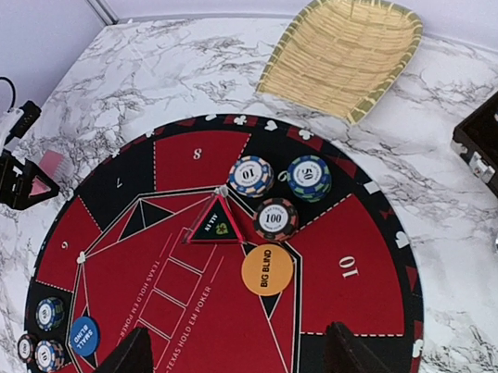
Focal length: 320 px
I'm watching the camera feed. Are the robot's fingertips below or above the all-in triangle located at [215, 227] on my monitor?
below
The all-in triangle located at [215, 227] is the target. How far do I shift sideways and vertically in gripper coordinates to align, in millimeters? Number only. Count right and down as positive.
[-20, 94]
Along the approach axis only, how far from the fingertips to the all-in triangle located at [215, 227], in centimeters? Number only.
20.6
